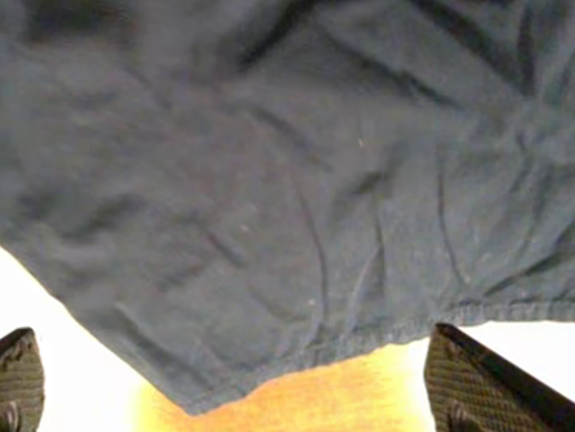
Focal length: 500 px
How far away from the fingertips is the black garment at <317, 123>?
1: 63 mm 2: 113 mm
2
